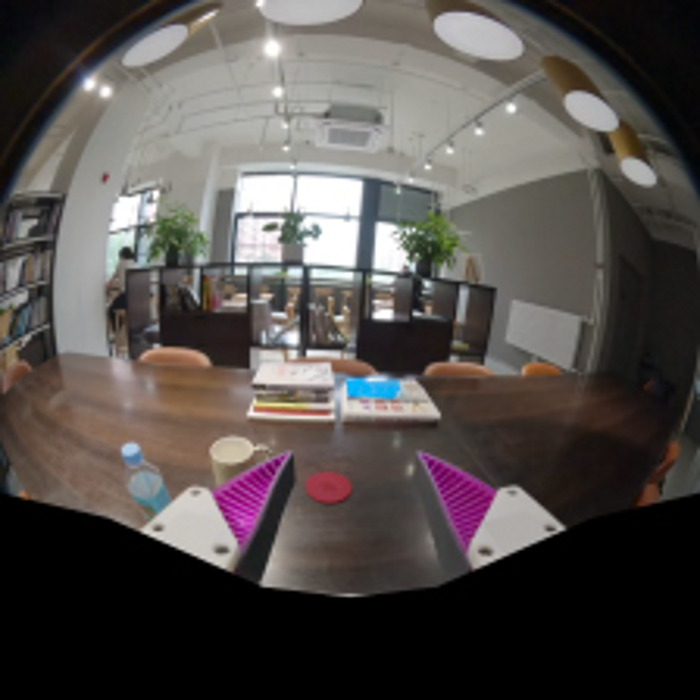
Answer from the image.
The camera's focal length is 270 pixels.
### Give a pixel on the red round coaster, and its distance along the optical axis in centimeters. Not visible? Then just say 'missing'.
329,485, 48.3cm

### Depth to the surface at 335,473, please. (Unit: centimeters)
about 52.4cm

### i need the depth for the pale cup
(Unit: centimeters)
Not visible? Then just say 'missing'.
about 43.5cm

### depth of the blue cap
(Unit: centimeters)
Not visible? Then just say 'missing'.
about 24.9cm

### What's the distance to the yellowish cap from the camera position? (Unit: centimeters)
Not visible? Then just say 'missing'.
missing

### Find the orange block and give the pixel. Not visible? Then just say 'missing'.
missing

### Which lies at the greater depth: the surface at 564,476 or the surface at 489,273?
the surface at 489,273

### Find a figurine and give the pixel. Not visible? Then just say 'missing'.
missing

